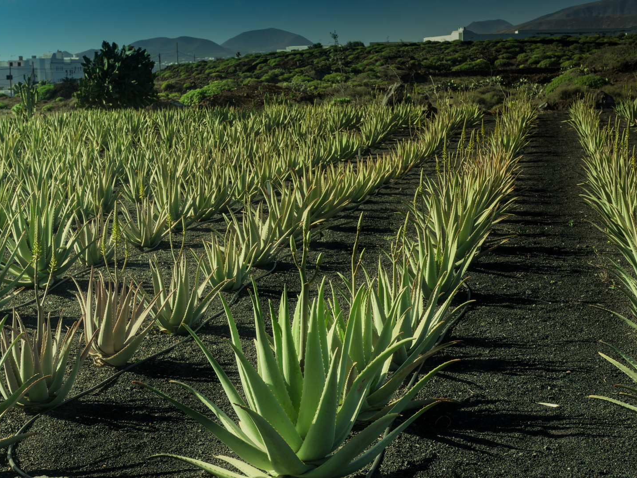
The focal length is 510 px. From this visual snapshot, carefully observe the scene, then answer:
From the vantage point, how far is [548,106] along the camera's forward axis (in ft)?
53.3

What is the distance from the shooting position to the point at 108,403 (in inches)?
78.1

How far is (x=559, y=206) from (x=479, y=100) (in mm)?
13323

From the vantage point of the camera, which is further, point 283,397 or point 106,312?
point 106,312

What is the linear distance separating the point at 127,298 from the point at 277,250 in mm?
1690

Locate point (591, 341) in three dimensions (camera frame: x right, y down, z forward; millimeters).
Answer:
(1314, 491, 2475)

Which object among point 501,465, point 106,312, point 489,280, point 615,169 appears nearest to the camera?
point 501,465

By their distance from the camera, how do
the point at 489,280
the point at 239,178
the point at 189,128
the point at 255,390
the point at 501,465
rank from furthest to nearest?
the point at 189,128 > the point at 239,178 > the point at 489,280 > the point at 501,465 > the point at 255,390

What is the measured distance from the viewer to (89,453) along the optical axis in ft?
5.53

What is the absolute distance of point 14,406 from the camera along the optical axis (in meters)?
1.90

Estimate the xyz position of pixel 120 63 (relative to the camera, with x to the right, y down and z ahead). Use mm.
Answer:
(-6648, -5877, 17148)

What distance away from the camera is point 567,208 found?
5130mm

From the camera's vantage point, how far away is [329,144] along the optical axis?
22.7ft

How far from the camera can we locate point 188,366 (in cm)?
226

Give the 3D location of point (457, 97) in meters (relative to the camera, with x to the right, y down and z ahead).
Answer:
(4.34, -4.43, 16.06)

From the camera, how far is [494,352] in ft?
7.80

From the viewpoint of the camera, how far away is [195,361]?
2.31 meters

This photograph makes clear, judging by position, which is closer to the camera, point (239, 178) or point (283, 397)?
point (283, 397)

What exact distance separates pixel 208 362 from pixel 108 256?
1589 millimetres

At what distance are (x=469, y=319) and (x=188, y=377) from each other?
1.49 meters

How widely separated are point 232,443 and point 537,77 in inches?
1192

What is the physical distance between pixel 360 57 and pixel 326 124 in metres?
38.2

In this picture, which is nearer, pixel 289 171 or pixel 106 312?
pixel 106 312
